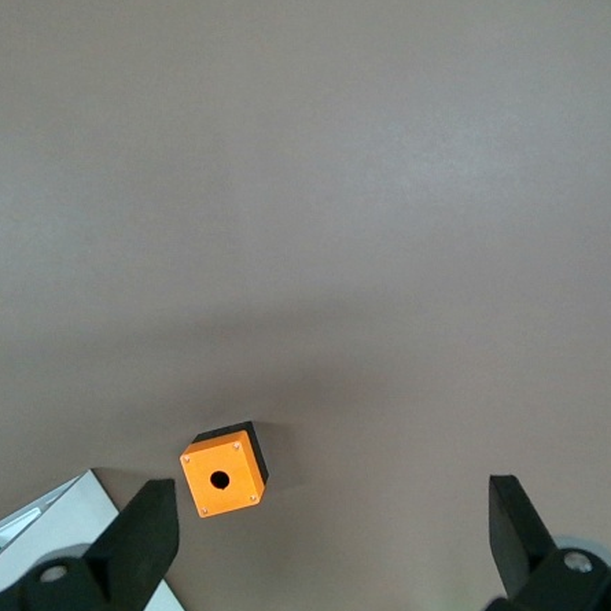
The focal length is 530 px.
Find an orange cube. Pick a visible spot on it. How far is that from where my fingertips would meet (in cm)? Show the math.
Where the fingertips would meet: at (333, 486), depth ≈ 16.4 cm
Orange cube: at (225, 466), depth ≈ 59.4 cm
Forward = object depth − fingertip depth = 59.4 − 16.4 = 43.0 cm
Right of the fingertips ≈ -14.9 cm
Down from the fingertips ≈ 13.4 cm
Straight-line distance = √(forward² + right² + down²) = √(43.0² + (-14.9)² + 13.4²) = 47.4 cm
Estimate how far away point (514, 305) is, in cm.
63.5
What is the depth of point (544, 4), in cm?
58.7
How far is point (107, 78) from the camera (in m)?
0.596
